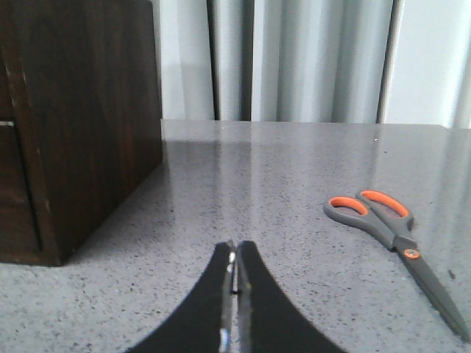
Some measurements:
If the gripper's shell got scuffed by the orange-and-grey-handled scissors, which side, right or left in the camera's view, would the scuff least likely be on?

left

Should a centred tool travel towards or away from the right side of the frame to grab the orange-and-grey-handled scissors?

towards

